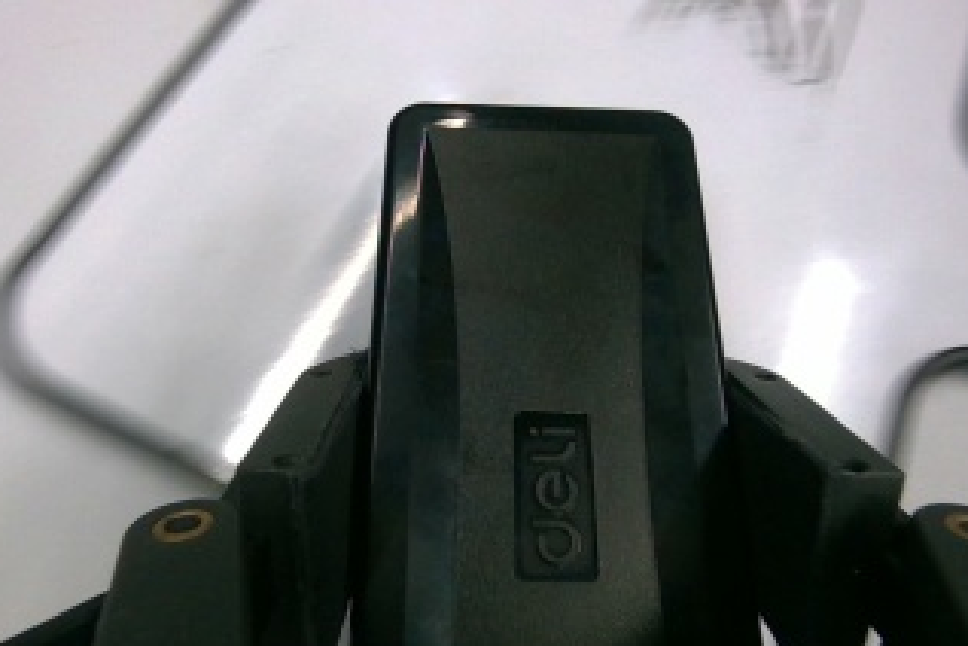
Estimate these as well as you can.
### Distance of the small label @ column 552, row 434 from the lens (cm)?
It's 7.9 centimeters away.

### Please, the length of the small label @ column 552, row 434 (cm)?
It comes to about 1.9 centimeters.

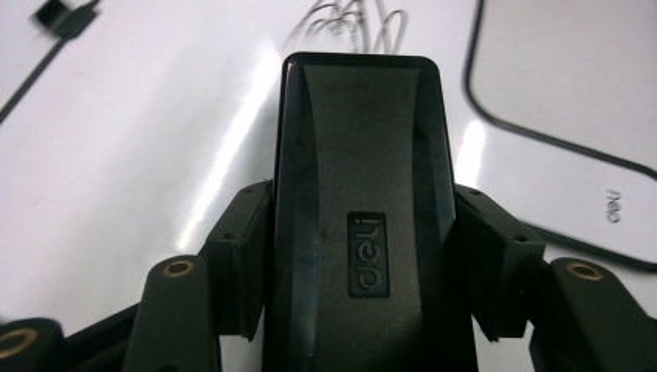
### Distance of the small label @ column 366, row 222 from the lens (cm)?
It's 8.0 centimeters away.

